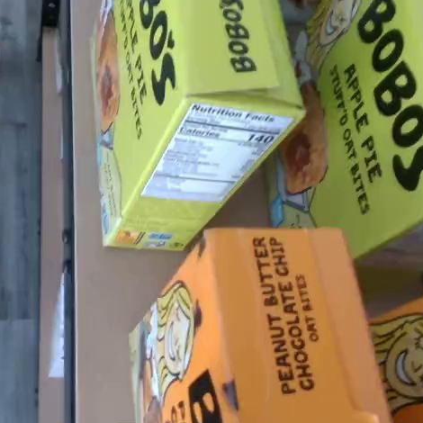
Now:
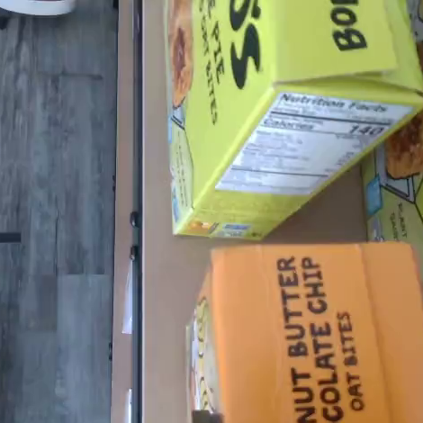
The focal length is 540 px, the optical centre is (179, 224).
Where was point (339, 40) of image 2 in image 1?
[235, 64]
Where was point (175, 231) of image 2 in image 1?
[105, 243]
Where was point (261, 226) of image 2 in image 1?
[182, 235]
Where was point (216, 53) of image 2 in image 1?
[139, 80]
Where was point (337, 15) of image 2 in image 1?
[233, 46]
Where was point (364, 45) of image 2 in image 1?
[254, 69]
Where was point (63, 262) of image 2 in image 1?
out of view
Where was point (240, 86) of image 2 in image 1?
[160, 103]
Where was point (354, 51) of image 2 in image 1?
[246, 73]
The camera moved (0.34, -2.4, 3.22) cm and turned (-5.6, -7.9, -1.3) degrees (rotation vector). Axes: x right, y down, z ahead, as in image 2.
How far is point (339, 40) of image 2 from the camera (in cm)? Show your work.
Same point in image 1: (235, 64)
Lens distortion: small
With the camera's turn undone = (235, 64) rotated by (5.6, 7.9, 1.3) degrees = (320, 2)
Disparity in y = 2 - 40 = -38 px
Pixels from centre = 2 - 224 = -222 px
Depth = (focal length * move down - pixels from centre * move ahead) / disparity = (540 * (-2.4) - (-222) * 3.22) / (-38) = (-1296 - (-714.84)) / (-38) = -581.16 / (-38) = 15.3 cm
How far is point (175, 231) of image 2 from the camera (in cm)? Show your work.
Same point in image 1: (105, 243)
Lens distortion: small
With the camera's turn undone = (105, 243) rotated by (5.6, 7.9, 1.3) degrees = (180, 189)
Disparity in y = 189 - 231 = -42 px
Pixels from centre = 189 - 224 = -35 px
Depth = (focal length * move down - pixels from centre * move ahead) / disparity = (540 * (-2.4) - (-35) * 3.22) / (-42) = (-1296 - (-112.7)) / (-42) = -1183.3 / (-42) = 28.2 cm
